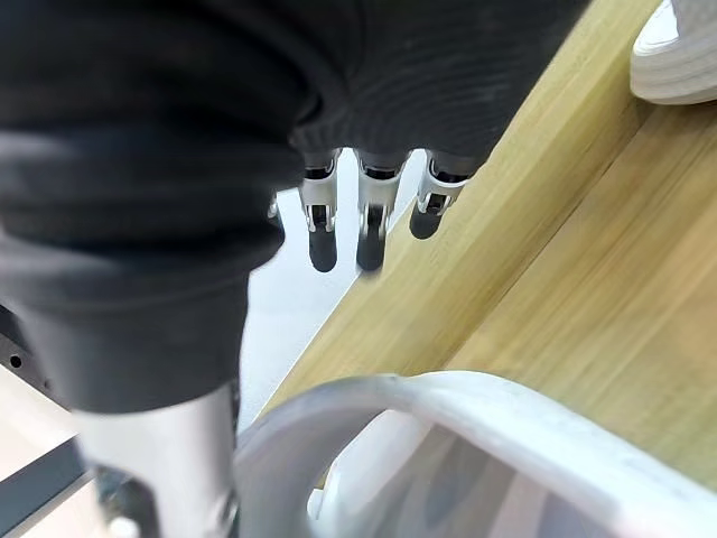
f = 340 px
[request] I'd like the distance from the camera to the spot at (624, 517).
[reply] Roughly 2.6 inches from the viewpoint.
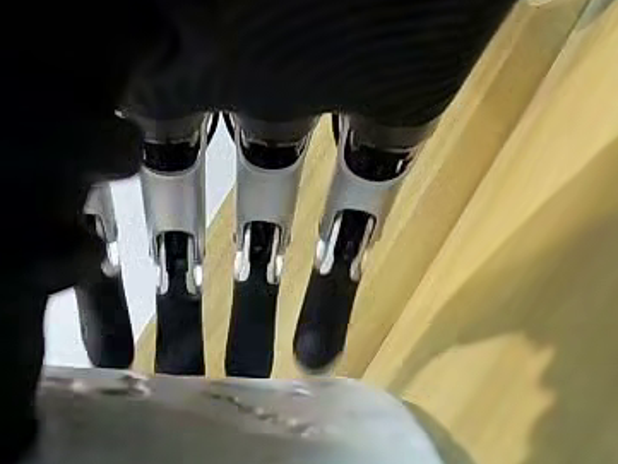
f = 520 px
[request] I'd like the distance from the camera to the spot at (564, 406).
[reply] Roughly 2.5 inches from the viewpoint.
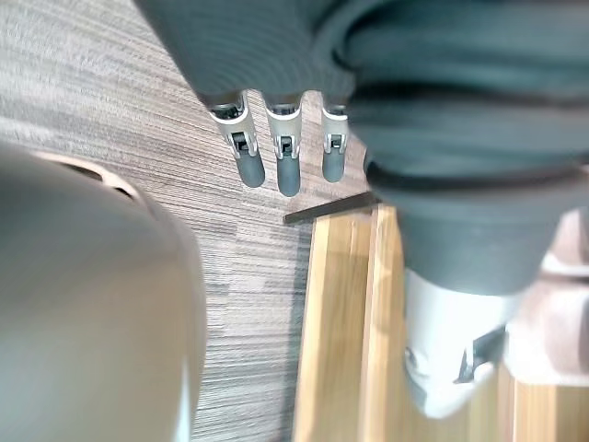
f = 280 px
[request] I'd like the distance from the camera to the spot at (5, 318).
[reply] Roughly 2.3 inches from the viewpoint.
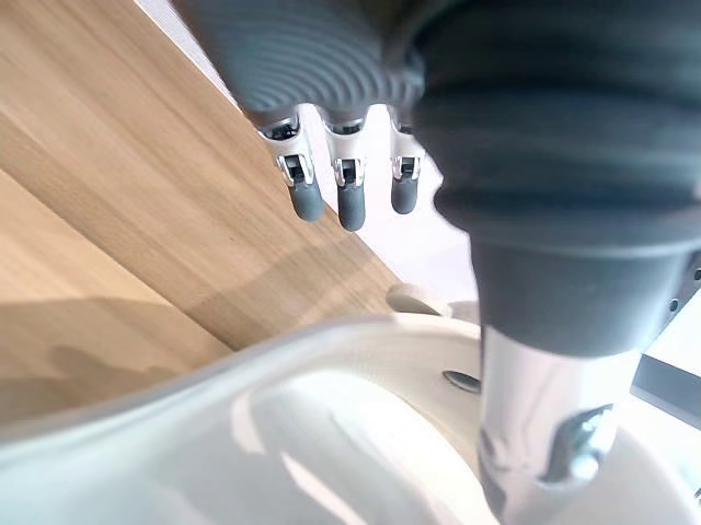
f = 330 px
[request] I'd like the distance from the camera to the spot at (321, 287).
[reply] Roughly 4.3 inches from the viewpoint.
